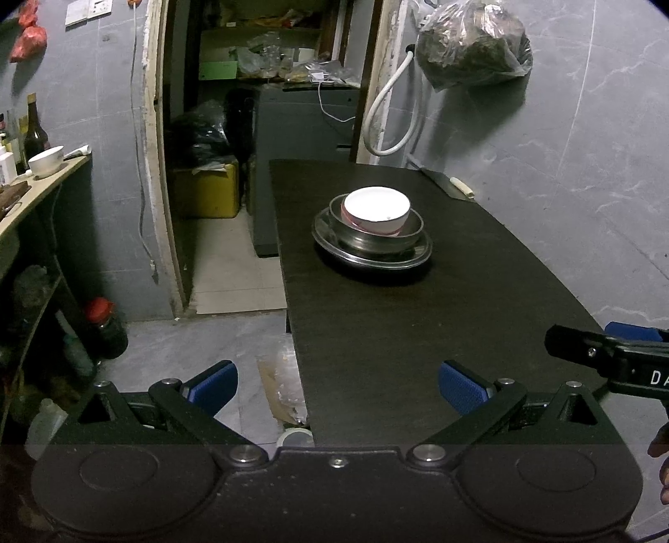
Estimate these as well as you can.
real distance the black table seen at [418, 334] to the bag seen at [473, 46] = 577 millimeters
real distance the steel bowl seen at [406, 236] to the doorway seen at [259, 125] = 1103 millimeters
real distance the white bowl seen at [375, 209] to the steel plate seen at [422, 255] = 85 millimeters
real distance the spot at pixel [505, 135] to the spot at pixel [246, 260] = 1373 millimeters
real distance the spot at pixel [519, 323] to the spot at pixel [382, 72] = 893 millimeters
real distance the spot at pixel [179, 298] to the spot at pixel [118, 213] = 448 millimeters
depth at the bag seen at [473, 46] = 442 millimeters
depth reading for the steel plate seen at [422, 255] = 395 millimeters
